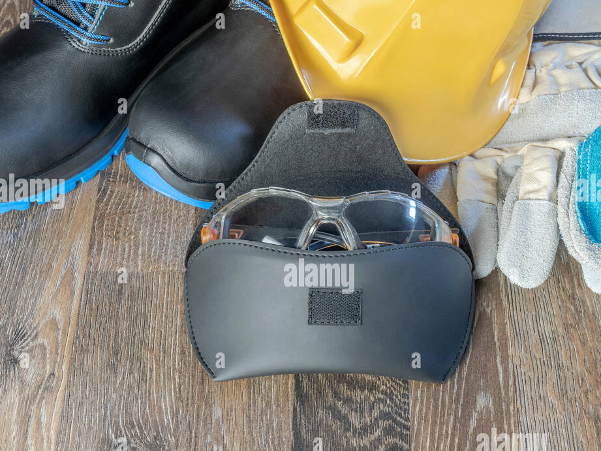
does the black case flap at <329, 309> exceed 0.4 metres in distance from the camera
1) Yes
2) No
1
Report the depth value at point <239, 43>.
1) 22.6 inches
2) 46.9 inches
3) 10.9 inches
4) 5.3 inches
1
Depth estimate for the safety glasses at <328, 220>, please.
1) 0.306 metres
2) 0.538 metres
2
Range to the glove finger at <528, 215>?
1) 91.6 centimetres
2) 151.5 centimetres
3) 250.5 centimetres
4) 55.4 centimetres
4
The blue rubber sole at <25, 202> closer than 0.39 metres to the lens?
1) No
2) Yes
1
